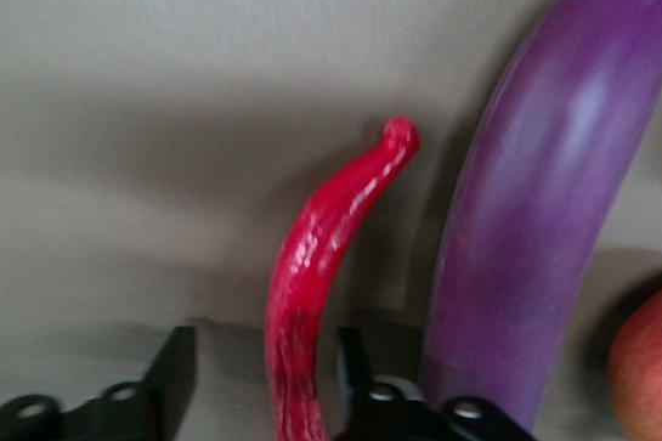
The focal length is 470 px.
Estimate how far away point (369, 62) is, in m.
0.139
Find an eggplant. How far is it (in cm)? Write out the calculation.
Location: (565, 118)
Opposite edges: (469, 151), (610, 205)
Size in pixels = √((610 - 469)² + (205 - 151)²) = 151 px
True size ≈ 4.0 cm
Depth = focal length · true size / size in pixels = 470 · 4.0 / 151 = 12.5 cm
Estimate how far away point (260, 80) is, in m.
0.139
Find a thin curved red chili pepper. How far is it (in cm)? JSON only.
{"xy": [320, 236], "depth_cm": 13.7}
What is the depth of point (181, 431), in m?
0.175
